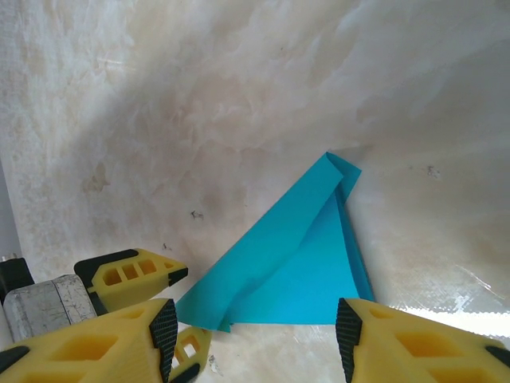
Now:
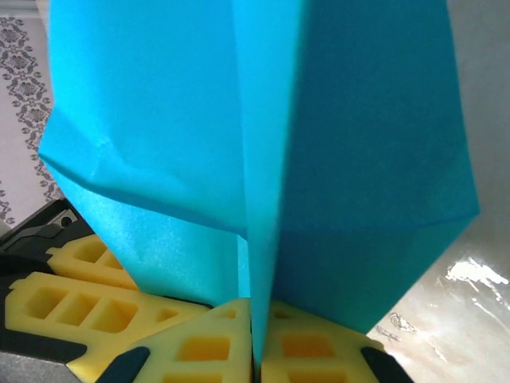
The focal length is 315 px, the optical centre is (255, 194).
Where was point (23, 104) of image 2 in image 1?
out of view
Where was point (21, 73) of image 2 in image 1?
out of view
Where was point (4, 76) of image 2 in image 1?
out of view
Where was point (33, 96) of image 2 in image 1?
out of view
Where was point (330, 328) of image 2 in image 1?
on the gripper
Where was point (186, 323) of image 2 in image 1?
moved
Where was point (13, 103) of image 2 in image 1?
out of view
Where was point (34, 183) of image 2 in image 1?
out of view
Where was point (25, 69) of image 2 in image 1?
out of view
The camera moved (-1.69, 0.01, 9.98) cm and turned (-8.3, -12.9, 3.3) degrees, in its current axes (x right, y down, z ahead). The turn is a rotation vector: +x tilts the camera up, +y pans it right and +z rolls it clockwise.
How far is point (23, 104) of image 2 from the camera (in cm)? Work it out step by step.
Match in image 1: out of view, so can't triangulate
Depth by eye ≈ 67.2 cm
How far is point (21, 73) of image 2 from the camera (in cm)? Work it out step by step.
Match in image 1: out of view, so can't triangulate
Depth by eye ≈ 67.8 cm
